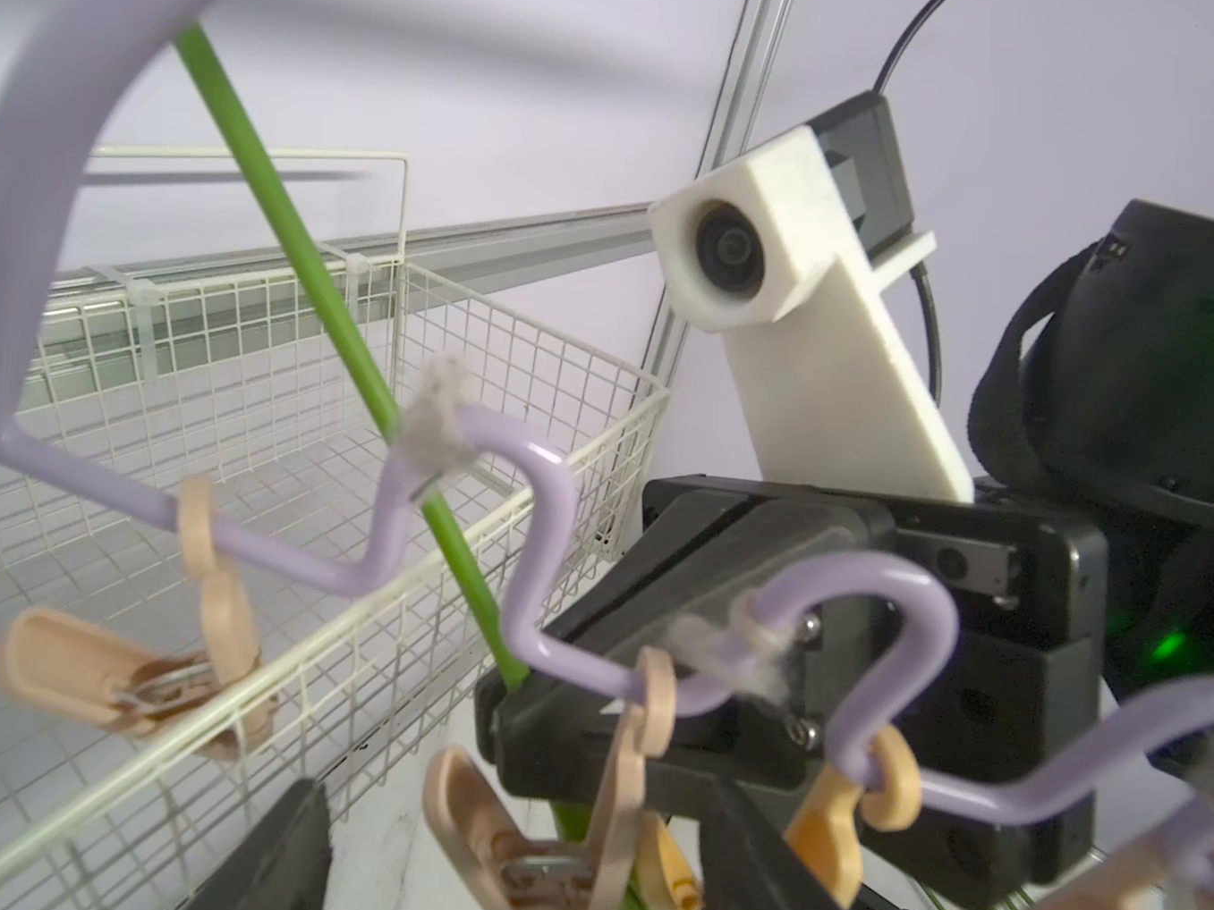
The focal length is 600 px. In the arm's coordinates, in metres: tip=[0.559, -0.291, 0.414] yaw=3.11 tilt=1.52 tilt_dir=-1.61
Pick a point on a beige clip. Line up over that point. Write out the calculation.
Beige clip: pixel (548, 888)
Spot straight below the gripper: (521, 812)
Error right in the image ≈ 0.007 m
Error up in the image ≈ -0.002 m
Image right, in the arm's axes = (cos(yaw), sin(yaw)) = (cos(3.11), sin(3.11)) = (-1.000, 0.032)
Image up, in the arm's axes = (-sin(yaw), cos(yaw)) = (-0.032, -1.000)
Move = error right × image right + error up × image up = 0.007 × (-1.000, 0.032) + (-0.002) × (-0.032, -1.000) = (-0.007, 0.002) m
New position = tip + move = (0.559, -0.291) + (-0.007, 0.002) = (0.552, -0.289) m
Distance to move = √((-0.007)² + 0.002²) = 0.007 m
Lined up to begin with (within 0.02 m)? 0.007 < 0.02, so yes
